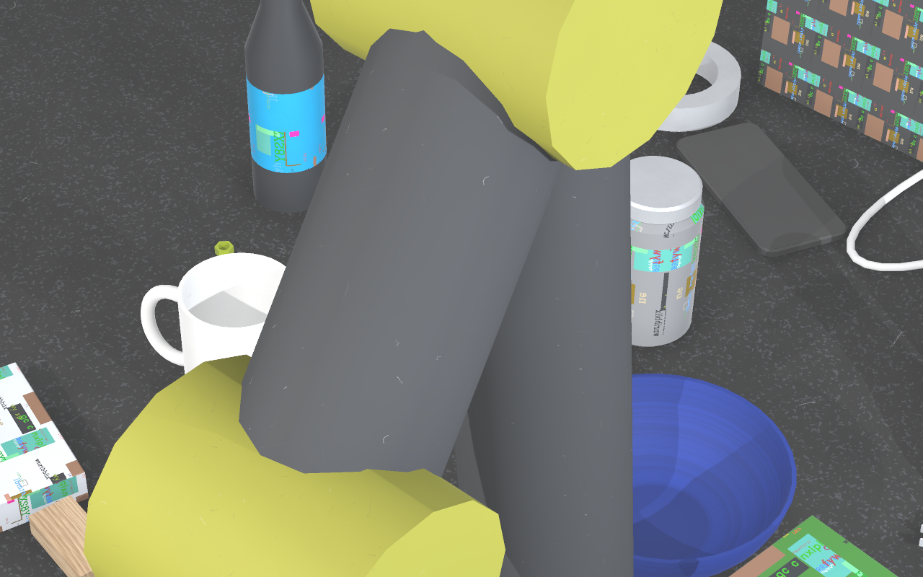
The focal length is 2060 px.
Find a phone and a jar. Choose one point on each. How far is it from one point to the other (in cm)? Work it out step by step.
Phone: at (761, 190), depth ≈ 166.3 cm
Jar: at (663, 247), depth ≈ 146.0 cm
Difference in the image plane ≈ 11.1 cm
Depth difference = 166.3 - 146.0 = 20.3 cm
Distance = sqrt(difference in the image plane^2 + depth difference^2) = sqrt(11.1^2 + 20.3^2) = 23.1 cm
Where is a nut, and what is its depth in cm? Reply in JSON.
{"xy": [224, 247], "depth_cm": 160.8}
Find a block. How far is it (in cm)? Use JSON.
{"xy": [63, 535], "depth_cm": 135.5}
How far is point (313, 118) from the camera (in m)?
1.60
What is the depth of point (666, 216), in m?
1.45
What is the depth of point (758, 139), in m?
1.72
